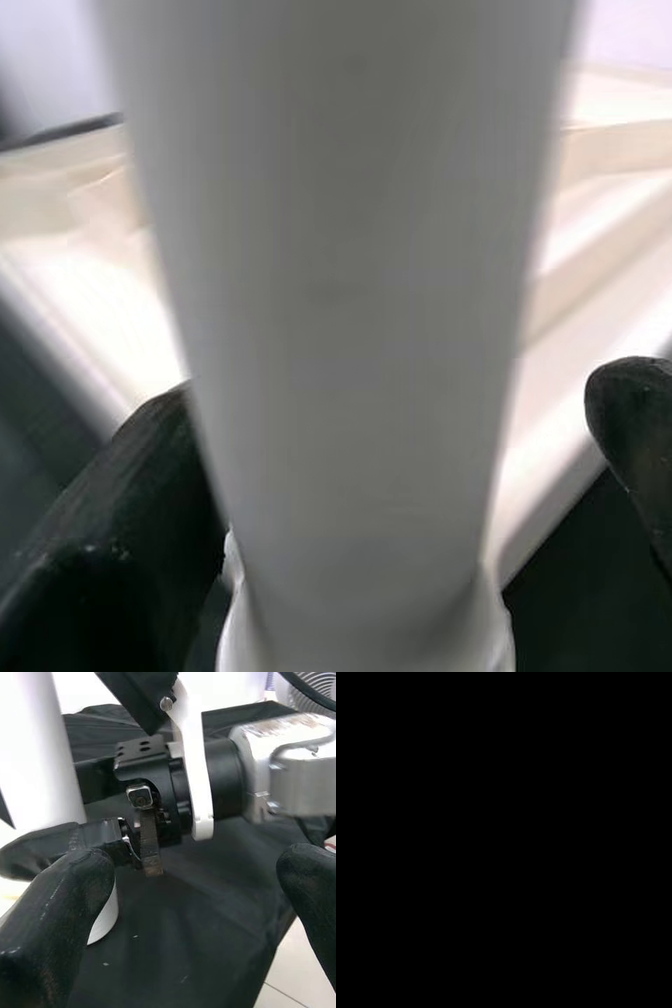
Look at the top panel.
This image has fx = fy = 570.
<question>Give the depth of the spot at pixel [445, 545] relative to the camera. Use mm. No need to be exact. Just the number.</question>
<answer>67</answer>
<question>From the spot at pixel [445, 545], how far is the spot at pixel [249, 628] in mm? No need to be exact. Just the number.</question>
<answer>30</answer>
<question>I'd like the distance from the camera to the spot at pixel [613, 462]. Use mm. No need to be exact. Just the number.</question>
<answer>89</answer>
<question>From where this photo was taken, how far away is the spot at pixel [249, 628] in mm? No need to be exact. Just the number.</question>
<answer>78</answer>
